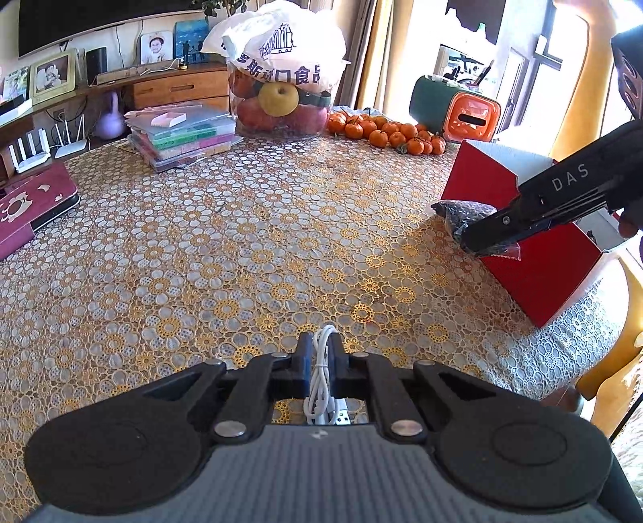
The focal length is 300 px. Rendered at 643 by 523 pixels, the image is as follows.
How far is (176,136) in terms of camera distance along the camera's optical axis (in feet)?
1.181

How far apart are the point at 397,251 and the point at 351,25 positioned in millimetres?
1589

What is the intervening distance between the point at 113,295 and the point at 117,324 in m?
0.032

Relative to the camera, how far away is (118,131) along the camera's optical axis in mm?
1216

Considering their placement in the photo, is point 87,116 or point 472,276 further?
point 87,116

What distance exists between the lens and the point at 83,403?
0.481 ft

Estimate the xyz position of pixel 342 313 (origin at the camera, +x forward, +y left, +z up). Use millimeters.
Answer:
(240, -19, -37)

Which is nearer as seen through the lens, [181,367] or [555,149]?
[181,367]

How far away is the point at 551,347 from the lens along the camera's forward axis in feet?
0.768

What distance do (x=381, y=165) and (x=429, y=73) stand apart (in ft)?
4.739

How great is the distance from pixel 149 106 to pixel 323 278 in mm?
1485

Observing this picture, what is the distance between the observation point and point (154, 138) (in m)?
0.348

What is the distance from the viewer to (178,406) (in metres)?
0.063

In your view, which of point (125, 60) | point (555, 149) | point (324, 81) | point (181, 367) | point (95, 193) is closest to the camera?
point (181, 367)

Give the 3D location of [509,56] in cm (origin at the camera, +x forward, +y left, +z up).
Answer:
(157.5, -152.1, 167.9)

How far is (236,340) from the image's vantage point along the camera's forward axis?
209 mm

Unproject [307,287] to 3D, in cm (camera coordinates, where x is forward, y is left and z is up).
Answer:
(25.5, 0.9, -1.7)

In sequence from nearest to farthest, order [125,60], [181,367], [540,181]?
[540,181]
[181,367]
[125,60]

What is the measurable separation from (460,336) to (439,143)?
45.4cm

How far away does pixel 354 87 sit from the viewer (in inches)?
53.70

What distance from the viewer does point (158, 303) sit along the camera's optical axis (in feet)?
0.726

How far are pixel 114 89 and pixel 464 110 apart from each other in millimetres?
1560

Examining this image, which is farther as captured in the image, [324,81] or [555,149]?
[555,149]
